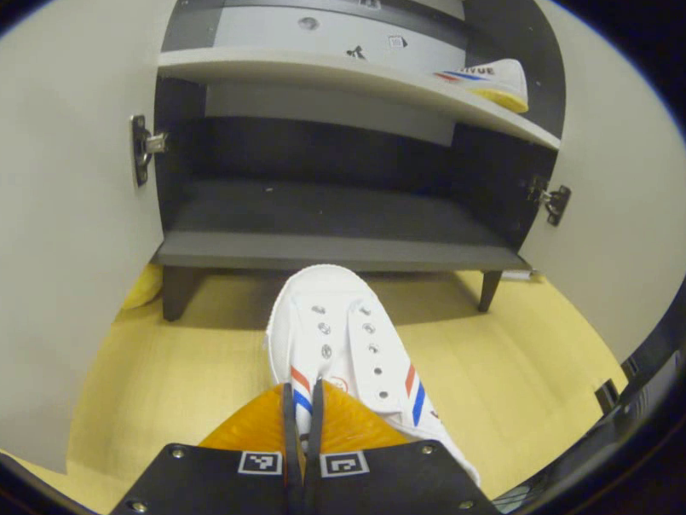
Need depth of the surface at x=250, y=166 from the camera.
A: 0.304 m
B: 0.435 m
B
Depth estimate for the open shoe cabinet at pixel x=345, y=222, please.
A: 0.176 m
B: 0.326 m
B
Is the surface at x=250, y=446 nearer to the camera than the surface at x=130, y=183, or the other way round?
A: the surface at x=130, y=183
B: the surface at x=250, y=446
B
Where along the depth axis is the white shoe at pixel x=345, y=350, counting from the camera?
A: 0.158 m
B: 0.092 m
A
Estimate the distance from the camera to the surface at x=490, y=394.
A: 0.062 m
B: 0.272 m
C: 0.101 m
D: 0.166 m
B
